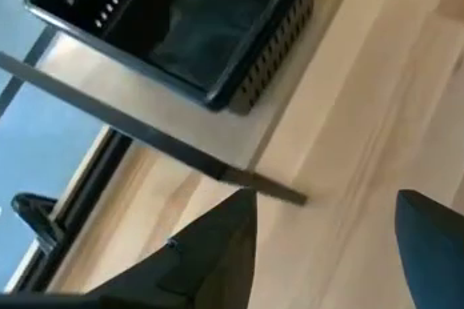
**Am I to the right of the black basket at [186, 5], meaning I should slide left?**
yep

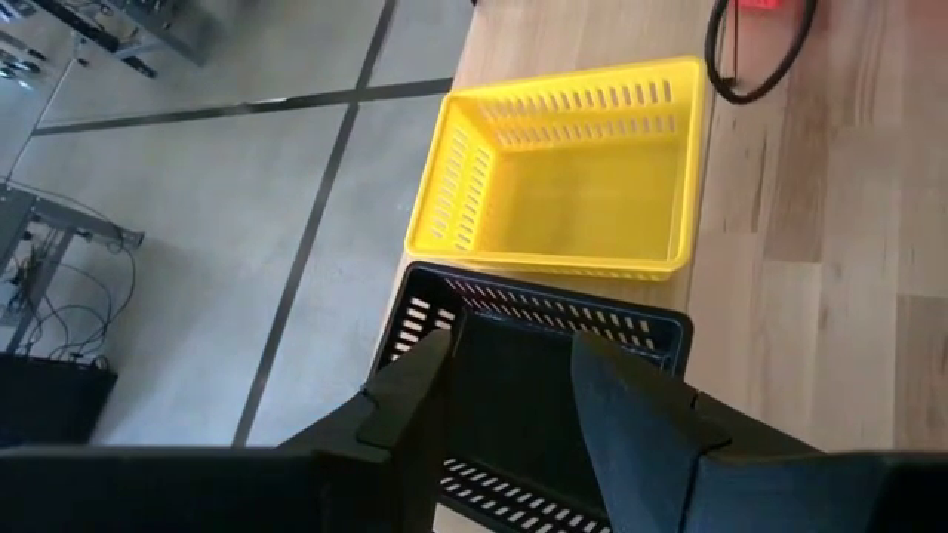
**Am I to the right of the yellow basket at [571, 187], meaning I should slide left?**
nope

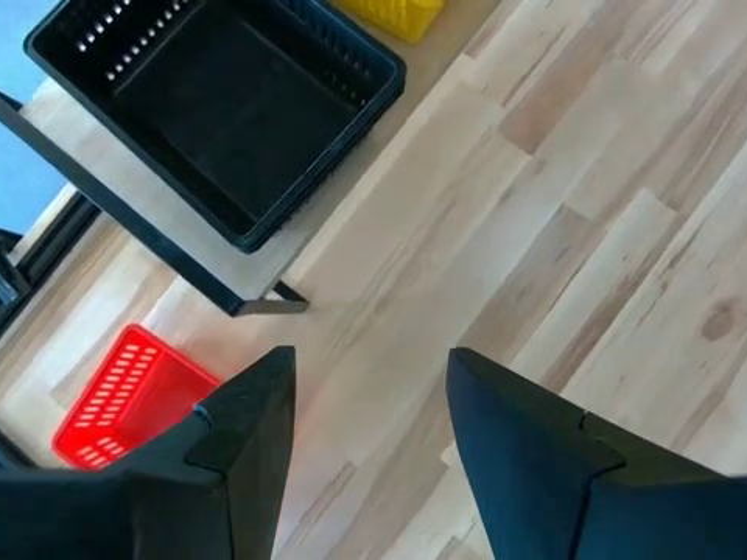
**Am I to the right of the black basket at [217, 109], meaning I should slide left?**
yep

